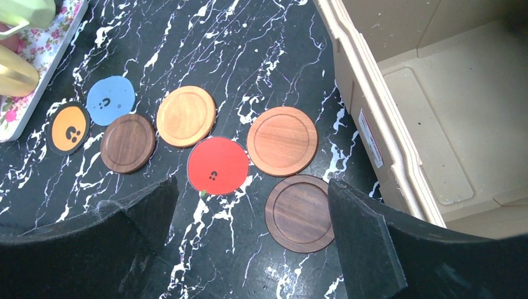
**Question:** What forward advance puts the fingertips level with the orange-brown coaster seen at 282,132?
**Answer:** 15.5 centimeters

**Question:** How far forward of the tool tip is the yellow-orange coaster seen at 185,116, along the tool axis?
**Answer:** 19.9 centimeters

**Question:** Along the gripper's pointing direction, how far is the fingertip plane from the red coaster seen at 218,161?
**Answer:** 13.7 centimeters

